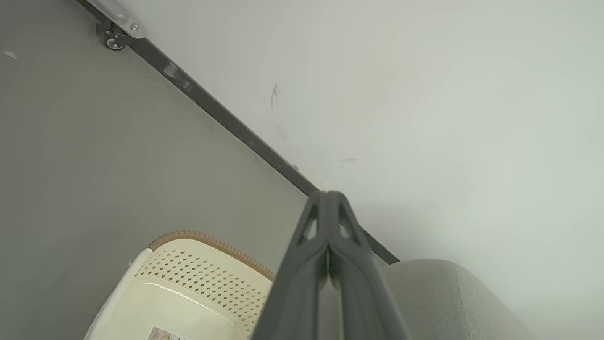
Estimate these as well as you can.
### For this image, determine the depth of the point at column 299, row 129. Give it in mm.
830 mm

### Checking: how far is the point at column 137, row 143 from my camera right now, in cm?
65.9 cm

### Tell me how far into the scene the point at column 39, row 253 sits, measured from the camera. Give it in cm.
45.9 cm

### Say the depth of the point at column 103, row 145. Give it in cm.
60.6 cm

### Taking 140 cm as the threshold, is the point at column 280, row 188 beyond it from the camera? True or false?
False

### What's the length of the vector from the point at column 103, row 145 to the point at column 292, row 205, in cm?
49.4 cm

